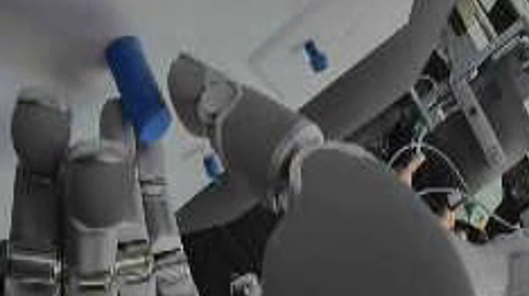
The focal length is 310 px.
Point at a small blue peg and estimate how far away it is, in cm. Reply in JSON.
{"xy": [139, 89], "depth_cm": 11.6}
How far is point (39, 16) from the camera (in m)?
0.096
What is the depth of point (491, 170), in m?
1.131
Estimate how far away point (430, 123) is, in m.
1.144
